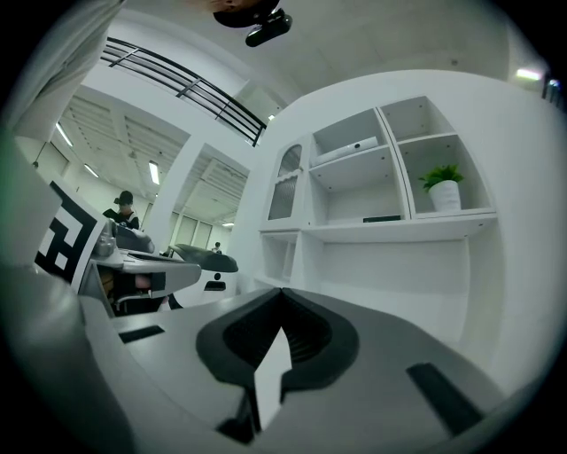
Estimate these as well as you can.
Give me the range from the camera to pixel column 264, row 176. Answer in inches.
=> That's 59.7 inches.
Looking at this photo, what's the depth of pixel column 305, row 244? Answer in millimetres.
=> Roughly 572 millimetres.
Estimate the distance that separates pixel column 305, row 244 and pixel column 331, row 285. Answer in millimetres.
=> ~265 millimetres
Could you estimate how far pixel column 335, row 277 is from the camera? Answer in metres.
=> Estimated at 0.613 metres.
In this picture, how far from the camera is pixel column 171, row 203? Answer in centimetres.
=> Roughly 118.3 centimetres.
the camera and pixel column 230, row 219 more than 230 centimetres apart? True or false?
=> true
